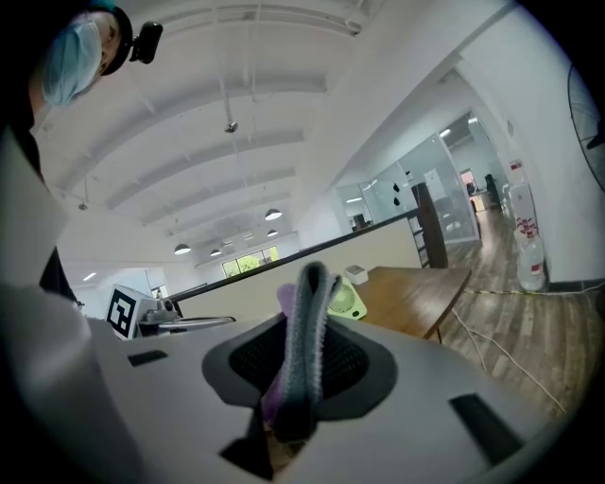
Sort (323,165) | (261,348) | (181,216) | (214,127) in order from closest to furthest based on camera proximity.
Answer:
1. (261,348)
2. (214,127)
3. (323,165)
4. (181,216)

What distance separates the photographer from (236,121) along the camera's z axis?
7.107ft

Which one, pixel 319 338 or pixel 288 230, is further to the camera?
pixel 288 230

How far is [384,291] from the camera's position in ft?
1.88

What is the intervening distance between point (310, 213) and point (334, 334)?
5075 millimetres

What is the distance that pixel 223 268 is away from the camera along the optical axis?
5430 millimetres

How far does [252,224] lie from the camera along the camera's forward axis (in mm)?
5932

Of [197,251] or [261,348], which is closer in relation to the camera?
[261,348]

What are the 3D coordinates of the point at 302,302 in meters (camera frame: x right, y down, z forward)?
(-0.001, 0.040, 0.088)

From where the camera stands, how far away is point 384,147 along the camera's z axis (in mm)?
3047

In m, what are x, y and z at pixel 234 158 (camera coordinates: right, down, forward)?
(-1.692, -2.055, 2.986)

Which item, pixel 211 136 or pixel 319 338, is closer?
pixel 319 338

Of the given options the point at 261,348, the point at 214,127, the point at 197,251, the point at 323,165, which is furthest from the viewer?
the point at 197,251

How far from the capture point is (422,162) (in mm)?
2495

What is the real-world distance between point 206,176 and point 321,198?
325.1cm

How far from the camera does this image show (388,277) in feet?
2.29

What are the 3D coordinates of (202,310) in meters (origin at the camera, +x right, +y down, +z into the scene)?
(-0.557, 0.377, 0.641)

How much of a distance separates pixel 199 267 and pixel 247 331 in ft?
21.72

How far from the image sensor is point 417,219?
1.29 m

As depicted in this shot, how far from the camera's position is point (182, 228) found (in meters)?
4.03

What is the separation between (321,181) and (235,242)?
14.219 feet

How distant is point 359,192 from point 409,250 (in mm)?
3744

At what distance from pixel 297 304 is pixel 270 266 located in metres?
0.72
